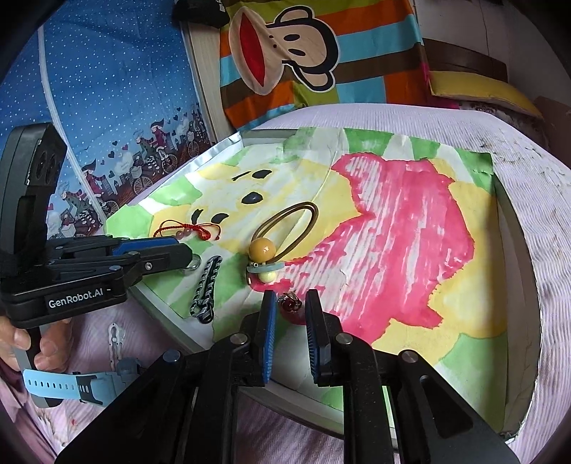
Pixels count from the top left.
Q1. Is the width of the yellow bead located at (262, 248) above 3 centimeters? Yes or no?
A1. no

